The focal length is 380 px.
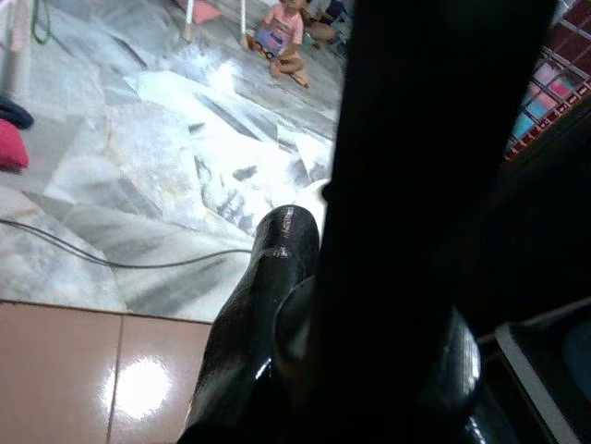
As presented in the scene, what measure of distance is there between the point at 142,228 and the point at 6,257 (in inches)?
12.33

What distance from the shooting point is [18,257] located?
825 mm

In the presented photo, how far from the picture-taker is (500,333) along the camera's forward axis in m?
0.99

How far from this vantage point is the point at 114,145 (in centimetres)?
119.9

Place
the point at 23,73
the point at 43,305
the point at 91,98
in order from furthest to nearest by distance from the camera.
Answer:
the point at 91,98 > the point at 23,73 > the point at 43,305

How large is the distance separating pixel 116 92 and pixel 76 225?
0.65 m

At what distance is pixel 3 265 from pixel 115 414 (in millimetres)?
399

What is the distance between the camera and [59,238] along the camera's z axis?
0.90 meters

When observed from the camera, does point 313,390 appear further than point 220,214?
No

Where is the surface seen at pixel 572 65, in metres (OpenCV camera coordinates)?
(0.509, -0.284, 0.698)

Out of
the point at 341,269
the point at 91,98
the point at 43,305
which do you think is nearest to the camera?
the point at 341,269

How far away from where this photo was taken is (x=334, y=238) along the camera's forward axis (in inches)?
2.28

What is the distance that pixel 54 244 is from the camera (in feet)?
2.90

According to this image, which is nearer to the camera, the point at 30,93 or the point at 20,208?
the point at 20,208

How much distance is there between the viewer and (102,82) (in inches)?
53.91

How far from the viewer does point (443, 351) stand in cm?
5.7

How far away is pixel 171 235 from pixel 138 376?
410mm

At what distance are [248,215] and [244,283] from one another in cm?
125.6

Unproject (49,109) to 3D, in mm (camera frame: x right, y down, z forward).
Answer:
(-762, -332, 1147)

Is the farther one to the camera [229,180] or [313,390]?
[229,180]

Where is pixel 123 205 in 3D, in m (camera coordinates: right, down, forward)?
(-0.496, -0.035, 1.062)

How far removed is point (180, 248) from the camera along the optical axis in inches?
42.40

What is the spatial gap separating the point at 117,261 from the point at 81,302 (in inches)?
5.44
